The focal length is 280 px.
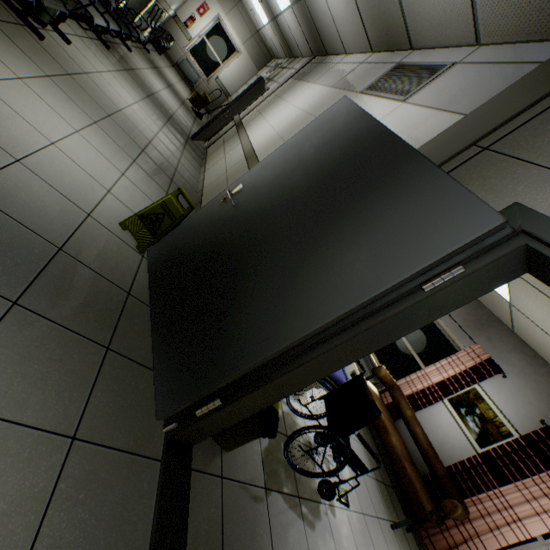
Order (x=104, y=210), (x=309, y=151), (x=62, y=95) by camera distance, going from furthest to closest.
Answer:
(x=62, y=95), (x=104, y=210), (x=309, y=151)

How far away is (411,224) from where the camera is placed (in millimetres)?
1323

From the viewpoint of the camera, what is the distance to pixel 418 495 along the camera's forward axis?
12.2 feet

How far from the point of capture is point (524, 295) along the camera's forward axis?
403cm

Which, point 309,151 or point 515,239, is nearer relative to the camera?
point 515,239

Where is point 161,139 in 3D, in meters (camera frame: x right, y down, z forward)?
(-1.89, -2.25, 4.57)

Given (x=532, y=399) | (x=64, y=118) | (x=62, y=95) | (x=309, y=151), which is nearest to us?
(x=309, y=151)

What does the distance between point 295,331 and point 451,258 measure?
793 millimetres

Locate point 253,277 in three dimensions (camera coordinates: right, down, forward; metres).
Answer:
(-0.13, 0.01, 1.69)

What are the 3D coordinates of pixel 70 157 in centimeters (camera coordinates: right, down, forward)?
(-172, -99, 231)

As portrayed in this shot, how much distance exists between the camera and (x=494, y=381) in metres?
4.91

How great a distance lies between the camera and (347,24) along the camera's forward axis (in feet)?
13.2

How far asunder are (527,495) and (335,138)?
5452 millimetres

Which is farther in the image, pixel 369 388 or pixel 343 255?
pixel 369 388

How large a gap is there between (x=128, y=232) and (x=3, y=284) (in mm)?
1156

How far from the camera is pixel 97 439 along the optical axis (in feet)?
4.33

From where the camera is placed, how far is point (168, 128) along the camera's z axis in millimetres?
5328

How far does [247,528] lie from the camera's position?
5.79ft

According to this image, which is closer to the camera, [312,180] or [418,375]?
[312,180]

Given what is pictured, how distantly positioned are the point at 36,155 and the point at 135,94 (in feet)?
11.8

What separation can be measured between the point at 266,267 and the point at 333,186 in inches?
25.0

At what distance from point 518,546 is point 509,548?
0.12 meters

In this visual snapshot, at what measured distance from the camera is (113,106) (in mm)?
3643
